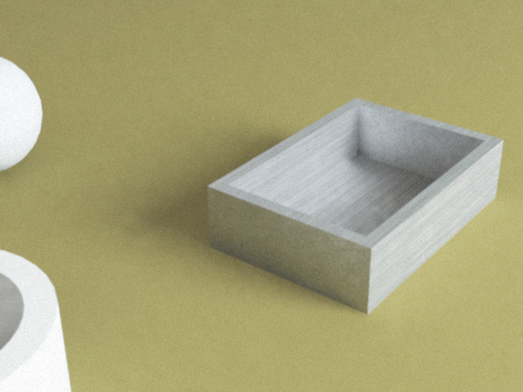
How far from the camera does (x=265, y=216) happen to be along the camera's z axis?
407 mm

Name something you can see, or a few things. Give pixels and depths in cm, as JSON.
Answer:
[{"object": "tray", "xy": [355, 194], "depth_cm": 47.8}]

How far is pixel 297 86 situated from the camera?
2.011ft

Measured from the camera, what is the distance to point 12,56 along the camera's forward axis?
66.7cm

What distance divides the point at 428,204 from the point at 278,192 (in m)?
0.085

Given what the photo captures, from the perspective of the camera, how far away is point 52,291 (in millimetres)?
327

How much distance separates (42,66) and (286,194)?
0.264 meters

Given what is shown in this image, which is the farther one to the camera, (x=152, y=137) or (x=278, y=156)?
(x=152, y=137)

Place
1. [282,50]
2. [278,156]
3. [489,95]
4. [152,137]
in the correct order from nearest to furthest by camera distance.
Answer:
[278,156]
[152,137]
[489,95]
[282,50]

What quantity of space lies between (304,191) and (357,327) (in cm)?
11.5

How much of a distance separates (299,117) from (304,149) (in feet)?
0.339

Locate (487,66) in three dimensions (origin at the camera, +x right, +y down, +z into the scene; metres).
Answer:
(0.160, -0.092, 0.643)

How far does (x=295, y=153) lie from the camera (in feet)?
1.524

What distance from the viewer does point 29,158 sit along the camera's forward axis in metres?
0.524

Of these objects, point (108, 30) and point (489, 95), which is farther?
point (108, 30)

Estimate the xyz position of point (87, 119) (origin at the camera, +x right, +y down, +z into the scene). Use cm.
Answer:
(-10.9, -4.8, 57.0)

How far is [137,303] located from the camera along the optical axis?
15.78 inches

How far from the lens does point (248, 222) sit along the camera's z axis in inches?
16.37
